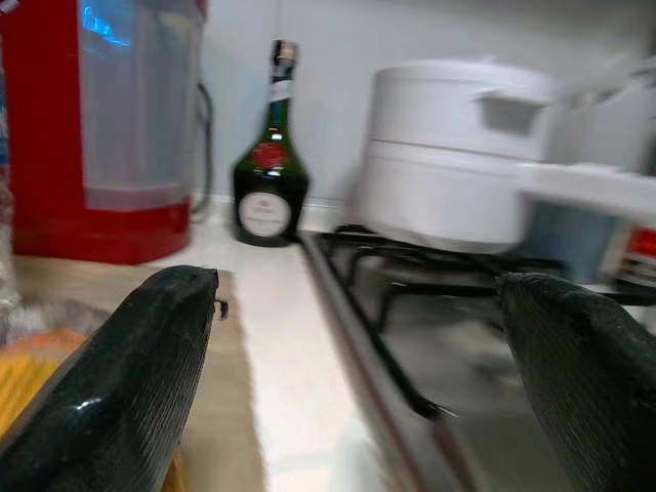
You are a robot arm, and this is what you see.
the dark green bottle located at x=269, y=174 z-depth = 49.9 centimetres
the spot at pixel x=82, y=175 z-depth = 36.3 centimetres
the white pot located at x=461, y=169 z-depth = 38.1 centimetres
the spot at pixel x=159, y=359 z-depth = 6.6 centimetres
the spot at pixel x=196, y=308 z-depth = 8.3 centimetres
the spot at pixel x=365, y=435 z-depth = 21.3 centimetres
